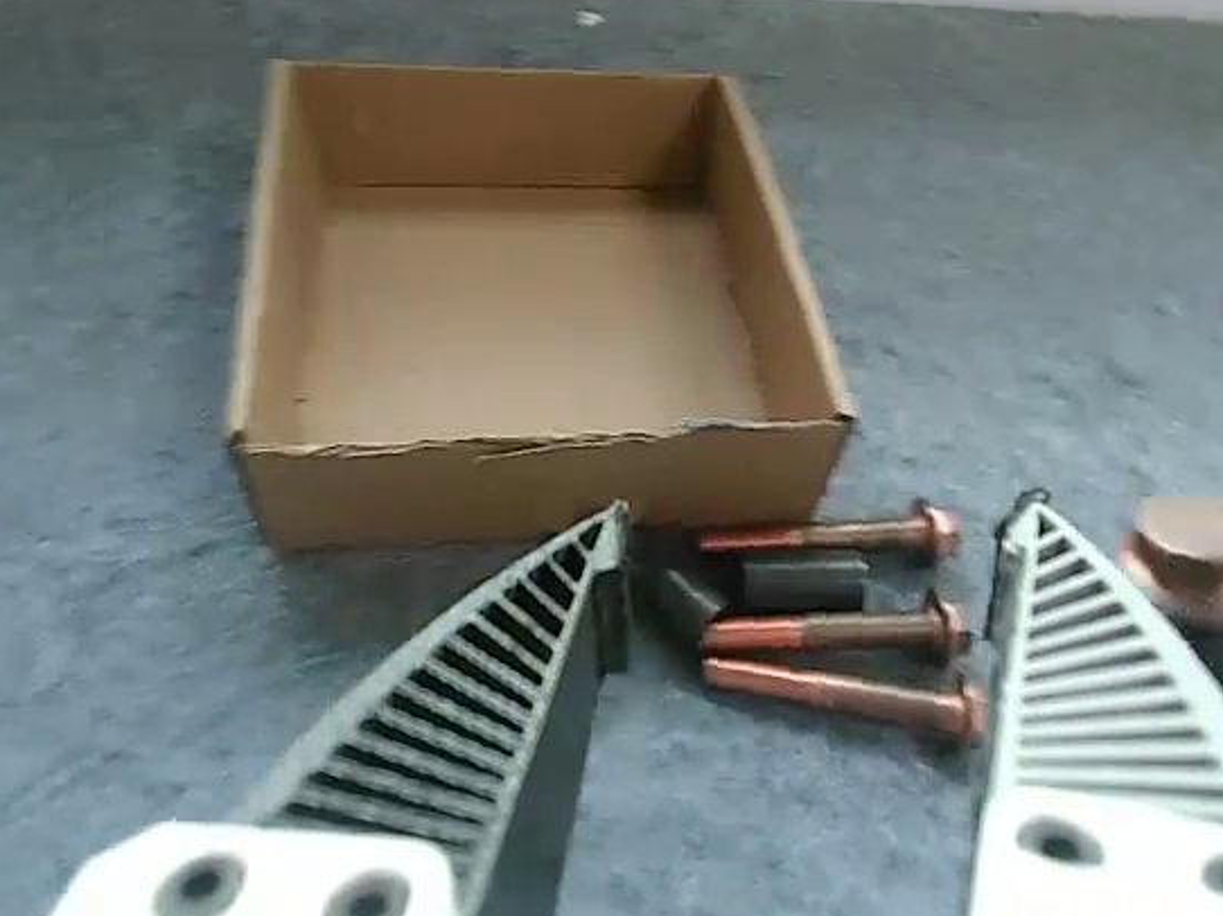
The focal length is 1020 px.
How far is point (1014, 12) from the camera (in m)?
0.511
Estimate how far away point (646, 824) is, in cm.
24.0
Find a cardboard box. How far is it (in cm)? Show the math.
Location: (526, 481)
Opposite edges: (240, 305), (820, 305)
Span in pixels = 820 - 240 = 580 px
Physical span: about 15.3 cm
Distance = focal length * physical span / span in pixels = 1020 * 15.3 / 580 = 26.9 cm
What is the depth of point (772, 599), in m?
0.269
